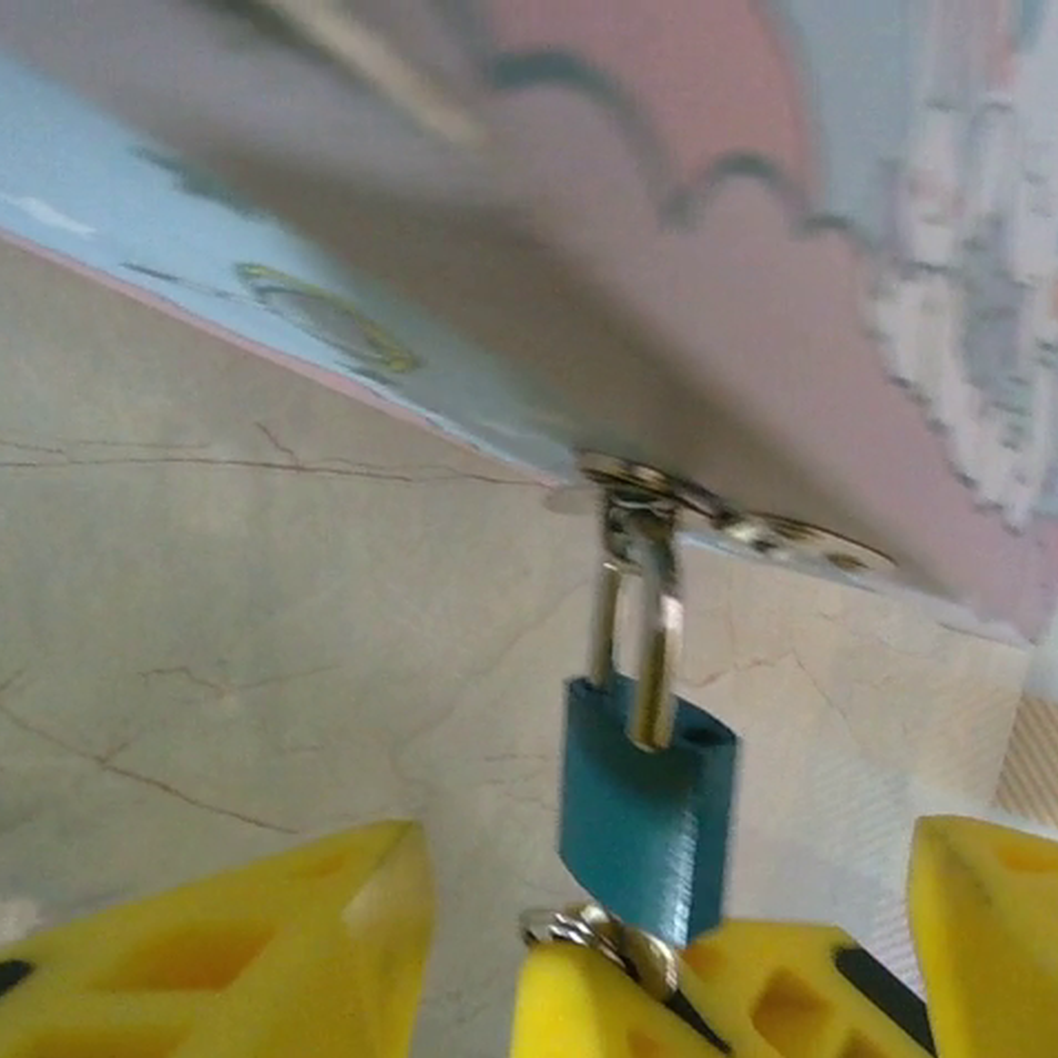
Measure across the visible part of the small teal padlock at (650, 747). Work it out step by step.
Physical span ≈ 4.8 cm
Edge pixels: (641, 928), (663, 501)
Span in the image = √((663 - 641)² + (928 - 501)²) = 428 px
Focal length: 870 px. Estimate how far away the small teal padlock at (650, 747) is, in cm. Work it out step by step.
Depth = focal length × physical span / span in the image = 870 × 4.8 / 428 = 9.8 cm
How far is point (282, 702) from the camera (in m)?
0.113
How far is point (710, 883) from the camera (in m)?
0.097
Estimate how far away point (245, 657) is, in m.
0.107
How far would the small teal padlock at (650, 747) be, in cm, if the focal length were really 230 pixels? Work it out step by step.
Depth = focal length × physical span / span in the image = 230 × 4.8 / 428 = 2.6 cm
